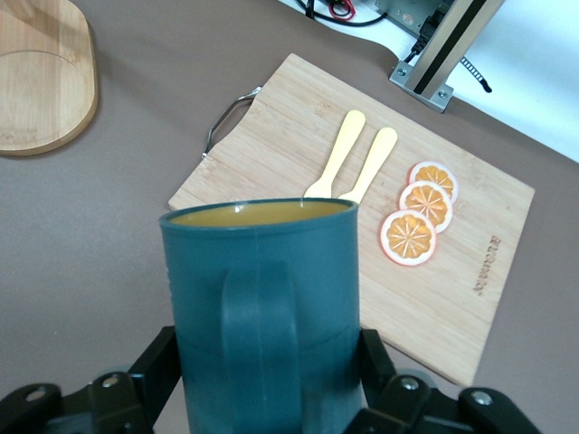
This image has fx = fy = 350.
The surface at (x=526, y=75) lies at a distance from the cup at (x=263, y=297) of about 58.5 cm.
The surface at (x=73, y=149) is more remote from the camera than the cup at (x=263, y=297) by 26.6 cm.
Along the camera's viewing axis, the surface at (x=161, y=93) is 39.7 cm out.
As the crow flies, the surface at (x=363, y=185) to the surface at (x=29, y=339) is 33.4 cm.
